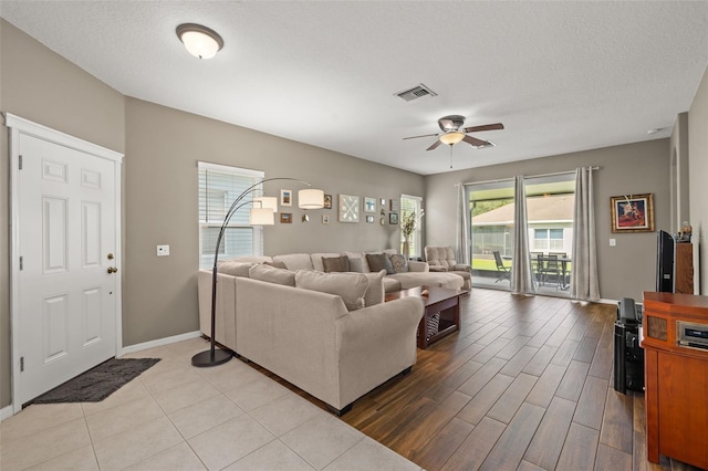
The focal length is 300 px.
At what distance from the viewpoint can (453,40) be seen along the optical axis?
2.52m

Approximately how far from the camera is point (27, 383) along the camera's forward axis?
2.43m

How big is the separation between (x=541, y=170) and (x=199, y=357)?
7.05m

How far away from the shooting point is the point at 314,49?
2.64m

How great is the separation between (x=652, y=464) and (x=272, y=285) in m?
2.77

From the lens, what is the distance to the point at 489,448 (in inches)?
74.2

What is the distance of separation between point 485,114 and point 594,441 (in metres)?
3.67

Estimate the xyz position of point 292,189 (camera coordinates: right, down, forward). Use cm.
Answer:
(-106, -79, 523)

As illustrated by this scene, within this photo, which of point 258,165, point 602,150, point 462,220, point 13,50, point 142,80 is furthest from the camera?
point 462,220

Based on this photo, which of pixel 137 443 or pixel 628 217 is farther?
pixel 628 217

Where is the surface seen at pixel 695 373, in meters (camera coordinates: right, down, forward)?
(1.83, 0.74, 1.64)

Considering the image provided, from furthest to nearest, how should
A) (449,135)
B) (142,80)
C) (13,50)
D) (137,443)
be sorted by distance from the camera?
(449,135) → (142,80) → (13,50) → (137,443)

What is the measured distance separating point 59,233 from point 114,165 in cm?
95

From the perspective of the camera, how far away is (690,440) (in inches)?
64.9

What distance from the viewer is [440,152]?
5.99 metres

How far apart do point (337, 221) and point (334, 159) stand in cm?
122

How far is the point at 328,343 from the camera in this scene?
7.27 ft

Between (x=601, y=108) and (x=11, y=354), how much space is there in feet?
21.7

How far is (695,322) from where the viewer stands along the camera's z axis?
1.64m

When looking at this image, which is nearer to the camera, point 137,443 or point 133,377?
point 137,443

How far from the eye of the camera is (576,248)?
5965mm

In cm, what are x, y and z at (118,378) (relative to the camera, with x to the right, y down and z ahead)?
(-220, 134, 285)
